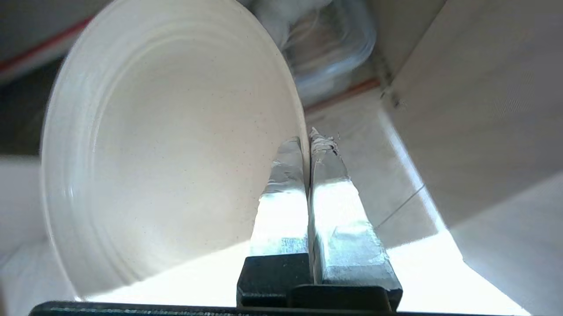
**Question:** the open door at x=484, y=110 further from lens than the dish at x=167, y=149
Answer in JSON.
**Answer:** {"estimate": true}

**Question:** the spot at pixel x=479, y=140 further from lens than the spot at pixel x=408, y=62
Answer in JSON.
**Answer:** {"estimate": false}

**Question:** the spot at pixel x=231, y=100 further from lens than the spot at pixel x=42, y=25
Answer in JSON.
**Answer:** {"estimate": false}

